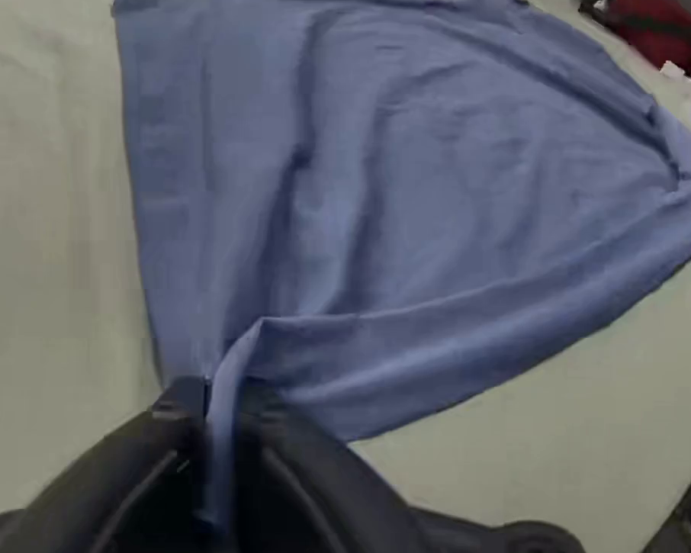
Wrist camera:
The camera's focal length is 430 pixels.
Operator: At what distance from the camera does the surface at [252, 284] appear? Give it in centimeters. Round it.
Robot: It's about 16 cm away.
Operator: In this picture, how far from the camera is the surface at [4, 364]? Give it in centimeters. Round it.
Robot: It's 11 cm away.
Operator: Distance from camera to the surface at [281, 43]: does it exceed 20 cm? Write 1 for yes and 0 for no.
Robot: 1
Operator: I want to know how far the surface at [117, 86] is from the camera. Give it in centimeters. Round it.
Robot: About 22 cm.
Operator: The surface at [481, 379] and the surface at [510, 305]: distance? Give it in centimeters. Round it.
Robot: I get 4 cm.
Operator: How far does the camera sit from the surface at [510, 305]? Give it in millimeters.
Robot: That's 179 mm.
